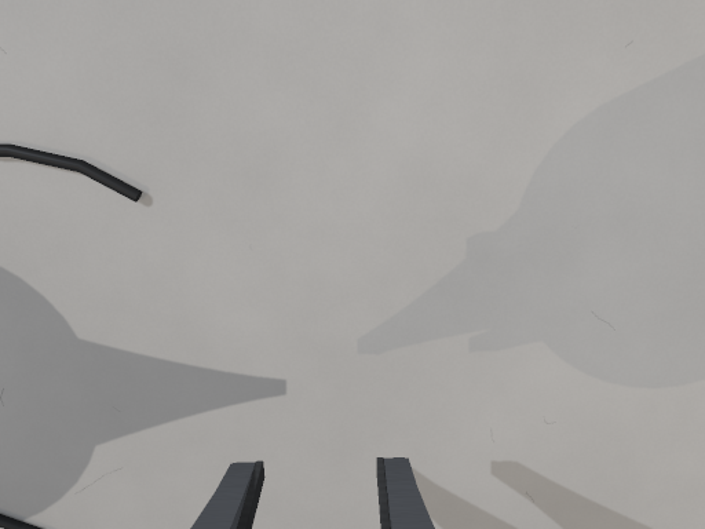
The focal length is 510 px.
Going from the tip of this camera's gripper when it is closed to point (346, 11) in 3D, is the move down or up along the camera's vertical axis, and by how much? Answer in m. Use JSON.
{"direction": "up", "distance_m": 0.116}

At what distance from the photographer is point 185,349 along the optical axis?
163 millimetres

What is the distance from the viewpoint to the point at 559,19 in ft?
0.447

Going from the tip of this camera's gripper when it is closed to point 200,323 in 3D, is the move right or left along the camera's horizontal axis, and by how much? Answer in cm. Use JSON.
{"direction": "left", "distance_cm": 4.0}

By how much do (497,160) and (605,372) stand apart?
77mm

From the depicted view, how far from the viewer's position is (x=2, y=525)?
177 mm

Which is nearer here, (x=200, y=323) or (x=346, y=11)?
(x=346, y=11)

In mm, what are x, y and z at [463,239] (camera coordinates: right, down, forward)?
(33, -8, 152)

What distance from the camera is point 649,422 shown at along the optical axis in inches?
6.63

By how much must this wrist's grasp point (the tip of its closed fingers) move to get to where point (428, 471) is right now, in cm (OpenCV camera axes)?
(3.4, 2.1, 5.0)

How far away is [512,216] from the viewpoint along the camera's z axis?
0.494 ft

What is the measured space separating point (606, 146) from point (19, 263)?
0.576 ft

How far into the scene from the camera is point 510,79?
0.460 feet

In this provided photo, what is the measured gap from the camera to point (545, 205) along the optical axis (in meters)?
0.149

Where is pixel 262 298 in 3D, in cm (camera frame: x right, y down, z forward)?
(-2.8, 1.0, 15.8)

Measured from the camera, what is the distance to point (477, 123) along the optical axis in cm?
14.3

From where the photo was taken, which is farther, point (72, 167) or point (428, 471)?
point (428, 471)

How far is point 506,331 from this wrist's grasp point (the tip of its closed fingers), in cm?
7.2

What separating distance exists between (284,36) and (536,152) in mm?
77

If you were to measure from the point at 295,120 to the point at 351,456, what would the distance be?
0.110 meters

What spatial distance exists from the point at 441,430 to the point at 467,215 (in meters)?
0.072

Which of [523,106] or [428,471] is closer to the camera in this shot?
[523,106]

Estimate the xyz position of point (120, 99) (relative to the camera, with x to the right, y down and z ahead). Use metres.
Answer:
(-0.064, -0.046, 0.142)

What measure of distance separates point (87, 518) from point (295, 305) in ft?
0.360

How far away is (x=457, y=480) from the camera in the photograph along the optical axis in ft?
0.574
